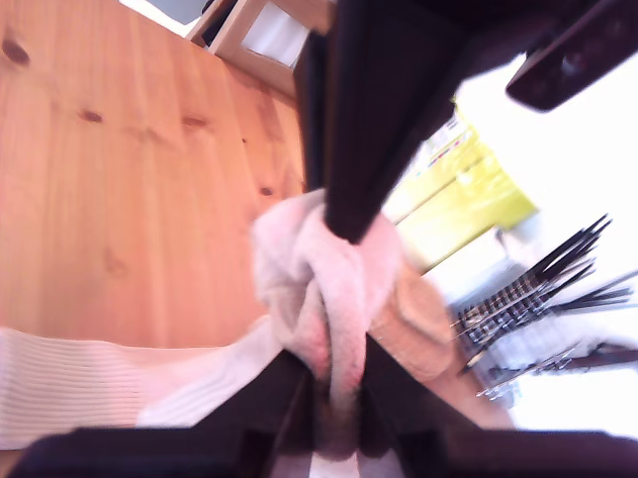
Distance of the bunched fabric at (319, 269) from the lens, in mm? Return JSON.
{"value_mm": 103}
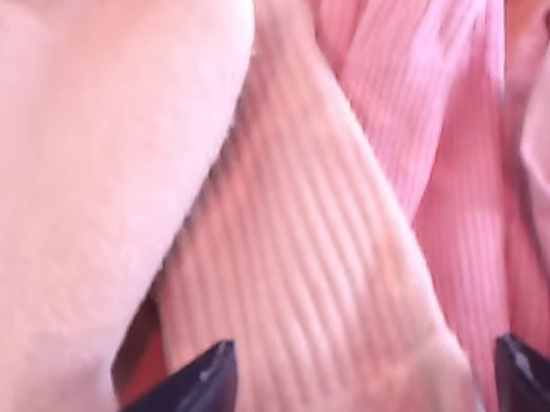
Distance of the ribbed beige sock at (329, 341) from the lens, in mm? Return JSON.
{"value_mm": 137}
